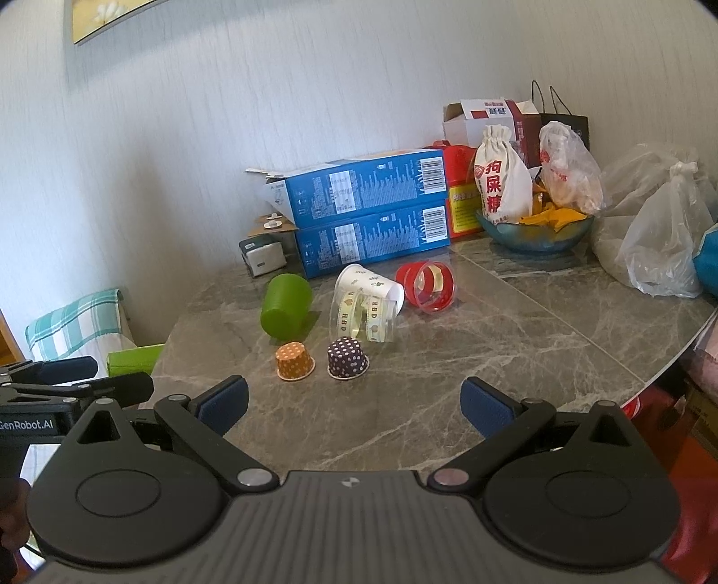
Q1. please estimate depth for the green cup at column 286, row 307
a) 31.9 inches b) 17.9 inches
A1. b) 17.9 inches

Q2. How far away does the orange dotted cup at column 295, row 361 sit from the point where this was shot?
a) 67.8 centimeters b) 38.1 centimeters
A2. b) 38.1 centimeters

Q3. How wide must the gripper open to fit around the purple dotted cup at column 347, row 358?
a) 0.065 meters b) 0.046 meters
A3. b) 0.046 meters

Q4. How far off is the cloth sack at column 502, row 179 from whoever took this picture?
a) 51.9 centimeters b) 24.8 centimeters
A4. a) 51.9 centimeters

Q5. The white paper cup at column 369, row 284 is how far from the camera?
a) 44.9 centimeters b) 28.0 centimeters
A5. a) 44.9 centimeters

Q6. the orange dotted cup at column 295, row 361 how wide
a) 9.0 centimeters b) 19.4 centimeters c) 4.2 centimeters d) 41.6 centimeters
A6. c) 4.2 centimeters

